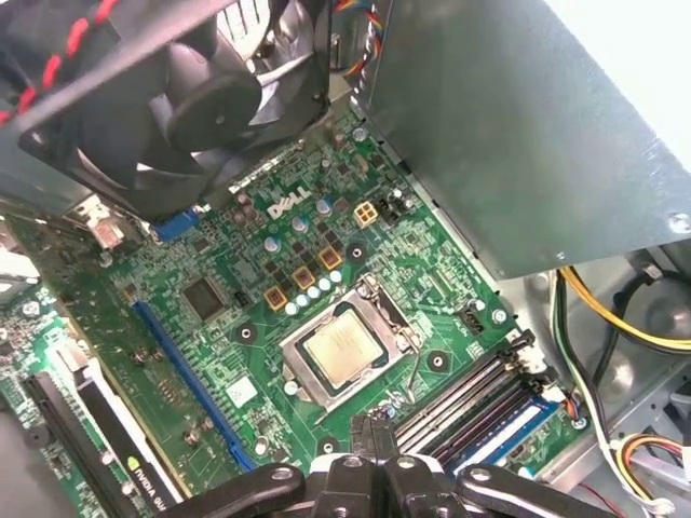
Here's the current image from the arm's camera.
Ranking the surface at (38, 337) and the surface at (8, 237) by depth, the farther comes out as the surface at (38, 337).
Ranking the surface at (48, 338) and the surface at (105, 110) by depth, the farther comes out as the surface at (48, 338).
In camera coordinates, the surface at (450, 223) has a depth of 25.8 centimetres.
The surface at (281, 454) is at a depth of 22.7 centimetres.
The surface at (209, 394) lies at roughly 23.1 centimetres from the camera.
